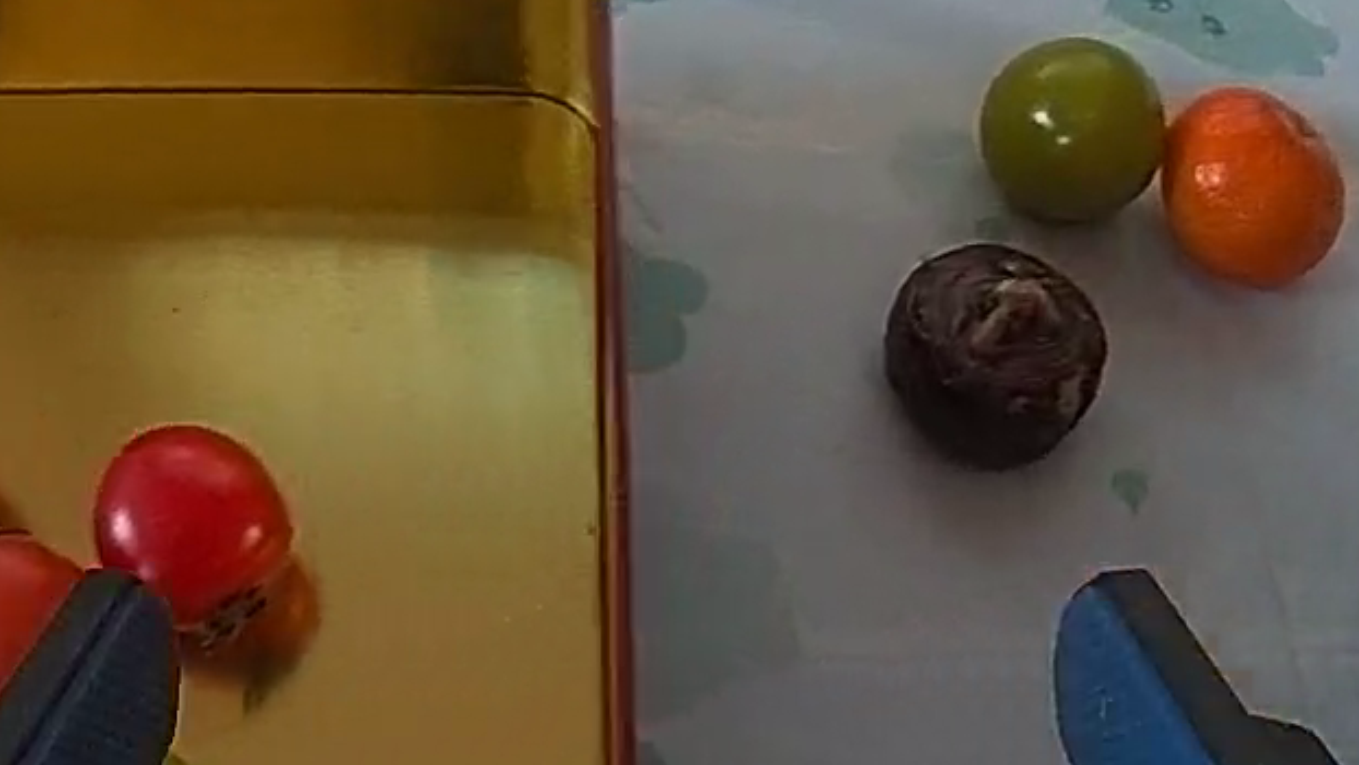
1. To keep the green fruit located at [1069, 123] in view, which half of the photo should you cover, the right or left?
Left
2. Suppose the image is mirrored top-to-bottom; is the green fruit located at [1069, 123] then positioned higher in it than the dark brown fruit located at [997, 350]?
No
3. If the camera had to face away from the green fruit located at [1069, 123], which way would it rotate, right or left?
Left
